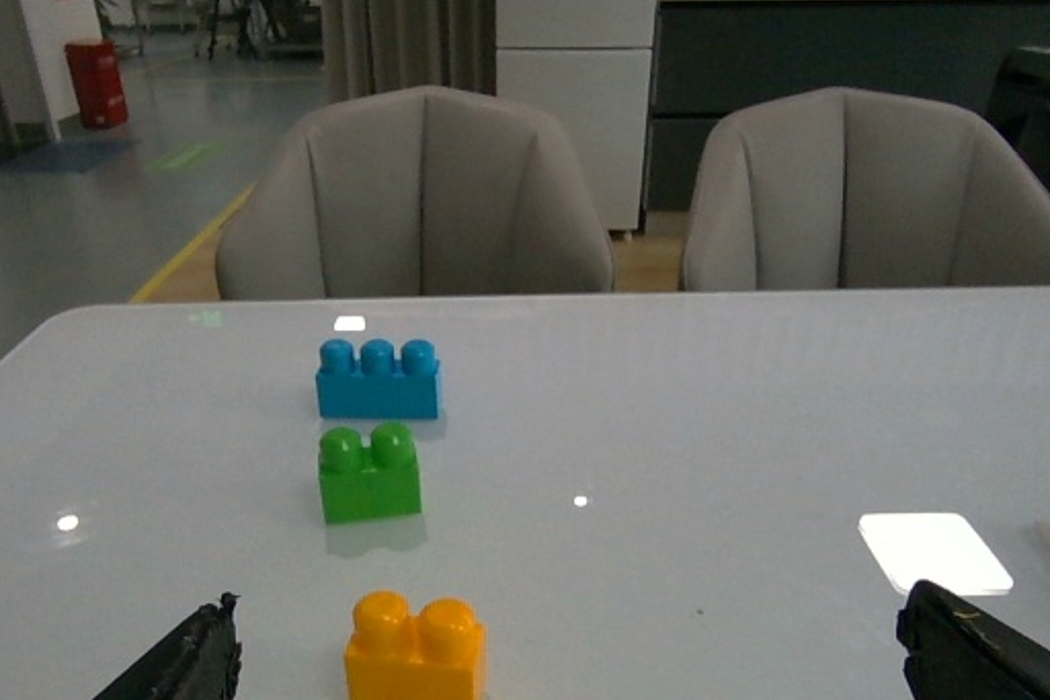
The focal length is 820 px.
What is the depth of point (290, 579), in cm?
49.4
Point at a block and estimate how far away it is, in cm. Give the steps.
Location: (413, 664)
Endpoints: (347, 647), (484, 664)
Span in the image = √((484 − 347)² + (664 − 647)²) = 138 px
Real span ≈ 6.5 cm
Distance = focal length × real span / span in the image = 820 × 6.5 / 138 = 38.6 cm
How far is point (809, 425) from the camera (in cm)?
63.9
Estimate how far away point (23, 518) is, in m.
0.56
